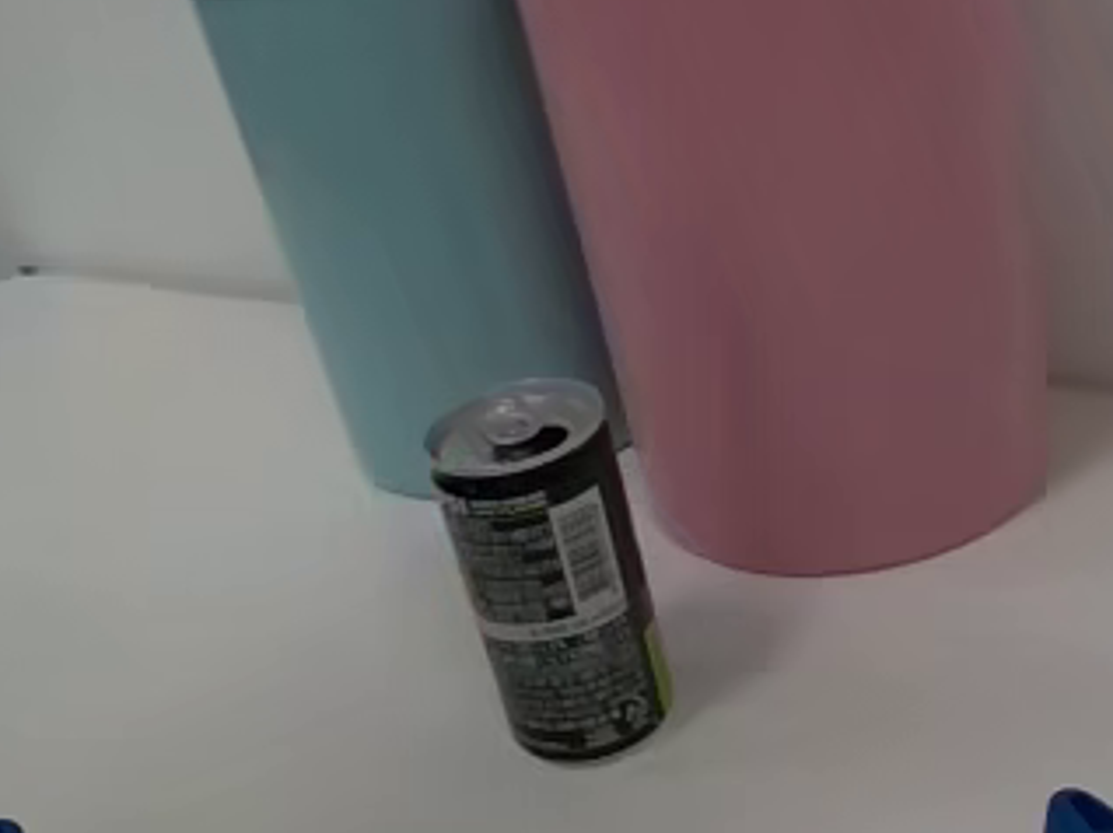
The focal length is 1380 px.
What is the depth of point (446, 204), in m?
0.504
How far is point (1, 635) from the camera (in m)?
0.565
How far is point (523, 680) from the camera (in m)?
0.398
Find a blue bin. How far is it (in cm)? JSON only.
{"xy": [393, 117], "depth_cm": 48.9}
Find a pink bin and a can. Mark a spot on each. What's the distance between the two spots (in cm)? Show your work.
Pink bin: at (789, 141), depth ≈ 39.3 cm
Can: at (540, 523), depth ≈ 37.0 cm
Gap in the image plane ≈ 12.9 cm
Depth gap = 39.3 − 37.0 = 2.3 cm
Distance = √(gap in the image plane² + depth gap²) = √(12.9² + 2.3²) = 13.1 cm
